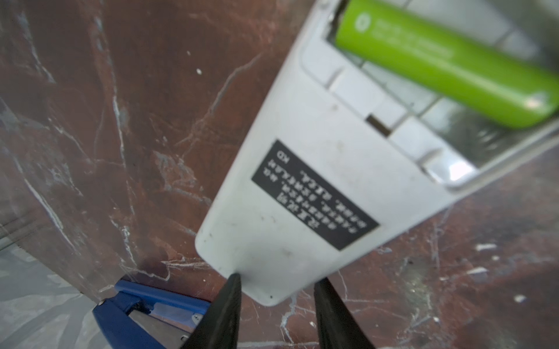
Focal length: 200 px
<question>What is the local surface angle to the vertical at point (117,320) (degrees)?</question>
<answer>2</answer>
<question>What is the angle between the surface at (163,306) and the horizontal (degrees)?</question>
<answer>11</answer>
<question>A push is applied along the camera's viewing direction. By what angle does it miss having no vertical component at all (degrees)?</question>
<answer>54</answer>
